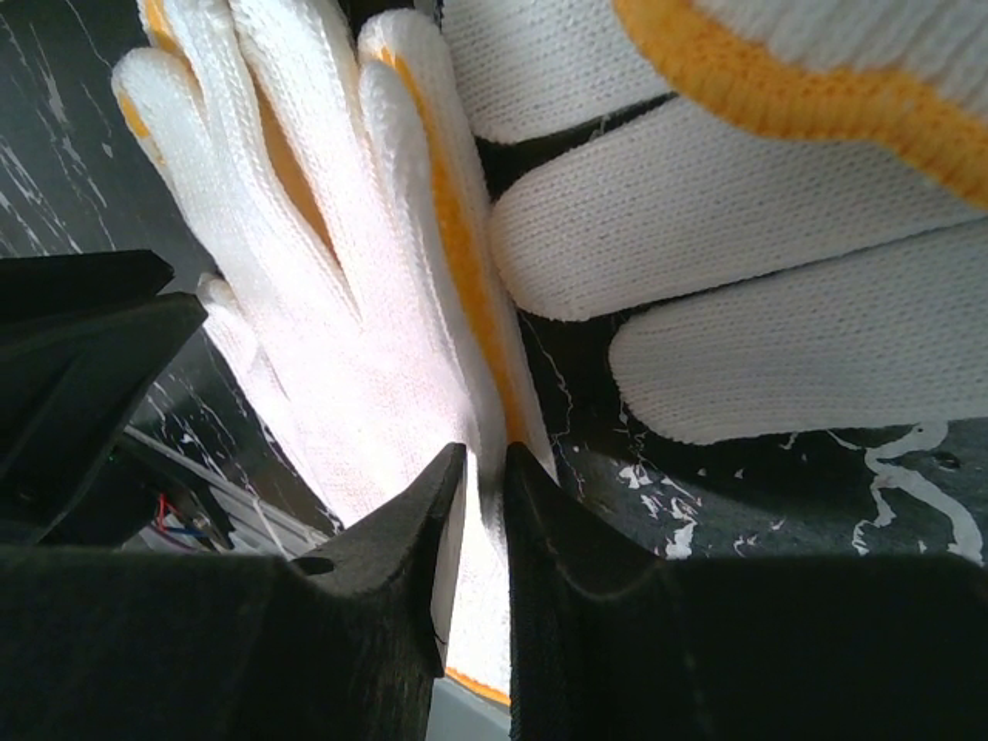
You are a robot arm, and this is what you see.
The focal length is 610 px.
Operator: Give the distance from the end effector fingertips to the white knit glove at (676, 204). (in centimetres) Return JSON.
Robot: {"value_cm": 7.9}
